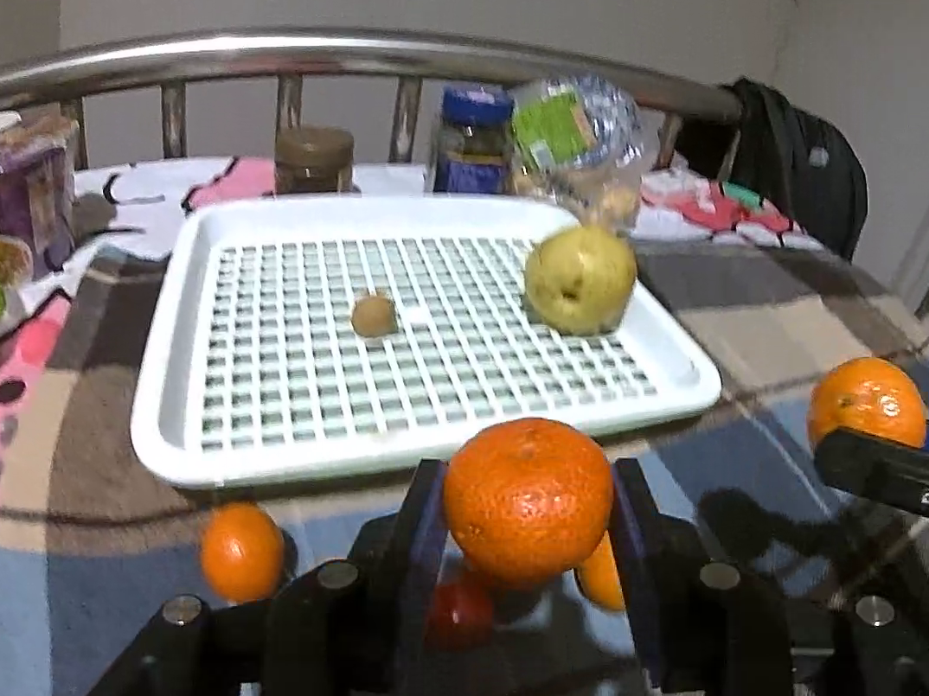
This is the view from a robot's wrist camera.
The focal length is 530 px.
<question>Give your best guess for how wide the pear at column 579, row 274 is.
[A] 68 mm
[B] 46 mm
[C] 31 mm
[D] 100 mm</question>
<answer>A</answer>
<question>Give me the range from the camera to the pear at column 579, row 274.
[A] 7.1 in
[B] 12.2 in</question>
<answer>B</answer>
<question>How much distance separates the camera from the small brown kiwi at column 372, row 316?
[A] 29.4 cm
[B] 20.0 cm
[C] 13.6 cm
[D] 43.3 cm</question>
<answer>A</answer>
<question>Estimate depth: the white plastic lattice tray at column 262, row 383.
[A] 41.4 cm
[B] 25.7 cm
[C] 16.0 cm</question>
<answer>B</answer>
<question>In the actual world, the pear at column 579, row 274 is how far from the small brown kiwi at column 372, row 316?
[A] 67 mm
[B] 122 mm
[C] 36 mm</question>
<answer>B</answer>
